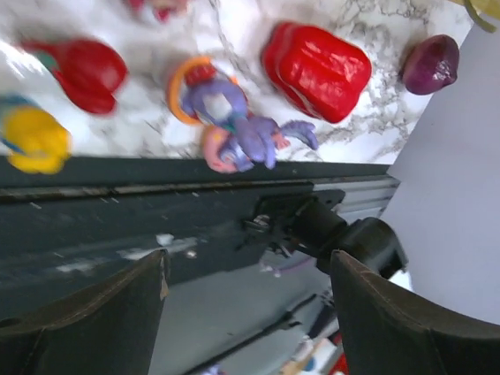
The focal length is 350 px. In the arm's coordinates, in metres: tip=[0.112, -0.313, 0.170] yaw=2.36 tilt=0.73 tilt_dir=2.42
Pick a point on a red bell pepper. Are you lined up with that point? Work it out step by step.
Red bell pepper: at (322, 72)
Spot straight below the gripper: (94, 112)
Offset right in the picture ≈ 0.163 m
Offset up in the picture ≈ -0.005 m (measured parallel to the ground, though from here the point appears above the landing spot)
Picture right, in the arm's axes = (cos(yaw), sin(yaw)) = (cos(2.36), sin(2.36)) = (-0.710, 0.704)
Picture up, in the arm's axes = (-sin(yaw), cos(yaw)) = (-0.704, -0.710)
Move = offset right * picture right + offset up * picture up = 0.163 * (-0.710, 0.704) + (-0.005) * (-0.704, -0.710) = (-0.112, 0.118) m
Goal = tip + move = (0.112, -0.313) + (-0.112, 0.118) = (0.000, -0.195) m
Distance to move = sqrt((-0.112)^2 + 0.118^2) = 0.163 m
Lined up (within 0.02 m)? 0.163 >= 0.02, so no
